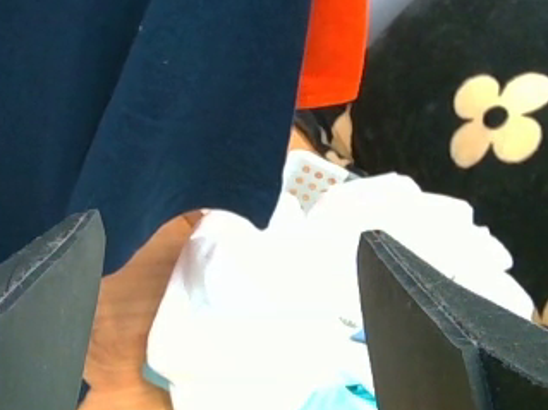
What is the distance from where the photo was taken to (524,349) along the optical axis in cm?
8.5

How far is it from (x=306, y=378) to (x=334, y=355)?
0.109 feet

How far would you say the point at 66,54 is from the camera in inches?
12.53

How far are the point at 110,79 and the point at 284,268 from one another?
23.7 cm

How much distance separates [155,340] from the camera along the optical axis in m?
0.49

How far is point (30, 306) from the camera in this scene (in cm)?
9.7

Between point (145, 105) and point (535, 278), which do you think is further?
point (535, 278)

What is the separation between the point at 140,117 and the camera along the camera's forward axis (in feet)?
0.99

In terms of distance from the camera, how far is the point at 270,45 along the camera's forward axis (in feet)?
0.95

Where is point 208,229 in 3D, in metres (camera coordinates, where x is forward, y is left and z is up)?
(0.516, 0.051, -0.018)

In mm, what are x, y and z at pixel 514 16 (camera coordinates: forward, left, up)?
(718, -256, 202)

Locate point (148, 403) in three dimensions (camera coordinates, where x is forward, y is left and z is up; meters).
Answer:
(0.517, 0.096, -0.151)

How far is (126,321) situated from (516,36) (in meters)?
0.49

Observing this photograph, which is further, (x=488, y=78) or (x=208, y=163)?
(x=488, y=78)

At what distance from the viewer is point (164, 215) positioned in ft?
1.17

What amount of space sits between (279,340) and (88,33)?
0.26 meters

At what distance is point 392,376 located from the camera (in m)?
0.12

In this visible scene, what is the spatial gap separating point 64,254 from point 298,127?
0.80m

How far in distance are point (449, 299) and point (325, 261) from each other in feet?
1.37

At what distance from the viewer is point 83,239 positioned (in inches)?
5.10

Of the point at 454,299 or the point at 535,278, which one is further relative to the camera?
the point at 535,278

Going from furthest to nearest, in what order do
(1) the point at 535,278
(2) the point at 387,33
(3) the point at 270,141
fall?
(2) the point at 387,33
(1) the point at 535,278
(3) the point at 270,141

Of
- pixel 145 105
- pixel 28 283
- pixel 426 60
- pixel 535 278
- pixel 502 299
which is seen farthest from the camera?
pixel 426 60
